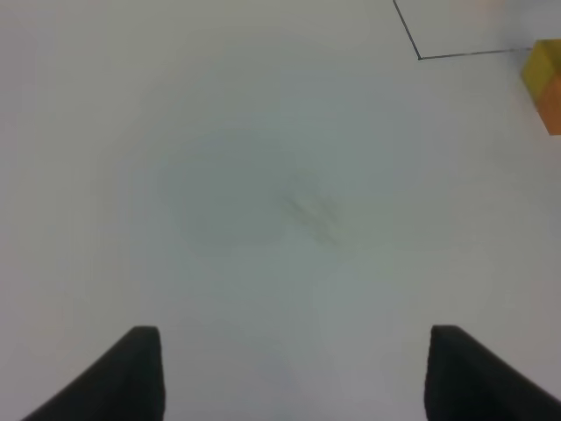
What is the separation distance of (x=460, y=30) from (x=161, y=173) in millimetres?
327

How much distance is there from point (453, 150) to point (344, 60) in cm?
13.9

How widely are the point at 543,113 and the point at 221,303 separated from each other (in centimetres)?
32.8

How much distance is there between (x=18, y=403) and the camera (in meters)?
0.336

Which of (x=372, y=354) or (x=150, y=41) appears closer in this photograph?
(x=372, y=354)

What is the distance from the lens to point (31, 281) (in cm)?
38.3

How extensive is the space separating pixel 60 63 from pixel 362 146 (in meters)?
0.295

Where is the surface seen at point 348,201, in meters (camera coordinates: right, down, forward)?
(0.054, -0.005, 0.420)

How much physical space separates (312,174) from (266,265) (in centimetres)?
9.0

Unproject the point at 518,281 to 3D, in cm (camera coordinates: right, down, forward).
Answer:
(16.9, 5.3, 38.1)

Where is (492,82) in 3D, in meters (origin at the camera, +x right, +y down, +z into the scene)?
(0.194, -0.115, 0.492)

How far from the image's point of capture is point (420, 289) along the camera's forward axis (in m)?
0.378

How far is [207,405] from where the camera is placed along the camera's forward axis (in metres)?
0.335

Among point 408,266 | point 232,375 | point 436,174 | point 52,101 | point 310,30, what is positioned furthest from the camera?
point 310,30

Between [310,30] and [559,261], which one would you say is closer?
[559,261]

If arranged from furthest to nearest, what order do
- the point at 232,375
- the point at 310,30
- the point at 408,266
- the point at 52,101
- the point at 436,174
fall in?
the point at 310,30
the point at 52,101
the point at 436,174
the point at 408,266
the point at 232,375

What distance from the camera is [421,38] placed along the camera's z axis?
52.7 centimetres

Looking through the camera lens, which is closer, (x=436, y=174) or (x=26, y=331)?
(x=26, y=331)

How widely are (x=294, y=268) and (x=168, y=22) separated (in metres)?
0.304

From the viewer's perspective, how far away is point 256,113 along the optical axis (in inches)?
18.60

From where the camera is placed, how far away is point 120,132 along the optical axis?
1.514 ft

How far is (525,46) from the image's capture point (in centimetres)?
51.9

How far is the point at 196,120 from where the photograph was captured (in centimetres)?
46.8
